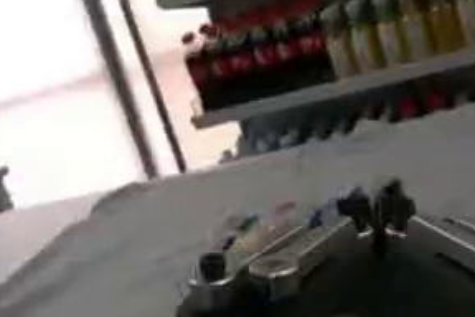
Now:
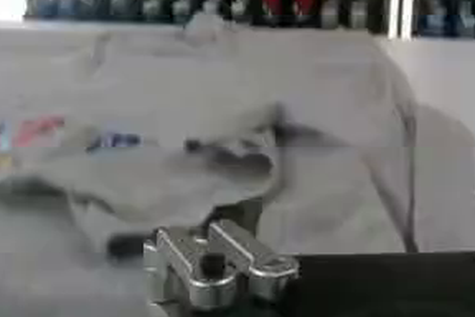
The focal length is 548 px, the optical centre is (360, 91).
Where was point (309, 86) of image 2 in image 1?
[449, 147]
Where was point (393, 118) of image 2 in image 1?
out of view
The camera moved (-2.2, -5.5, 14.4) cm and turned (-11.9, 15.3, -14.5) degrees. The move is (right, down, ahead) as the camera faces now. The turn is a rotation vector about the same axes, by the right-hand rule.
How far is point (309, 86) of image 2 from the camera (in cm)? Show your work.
Same point in image 1: (449, 147)
Lens distortion: small
With the camera's turn undone = (449, 147) rotated by (11.9, -15.3, 14.5) degrees = (300, 35)
Parallax in y = 35 − 86 = -51 px
Pixels from centre = 35 − 91 = -56 px
Depth = (focal length × move down − pixels from centre × move ahead) ÷ parallax = (548 × (-5.5) − (-56) × 14.4) ÷ (-51) = (-3014 − (-806.4)) ÷ (-51) = -2207.6 ÷ (-51) = 43.3 cm
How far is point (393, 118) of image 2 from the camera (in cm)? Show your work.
Same point in image 1: out of view, so can't triangulate
Depth by eye ≈ 39.4 cm
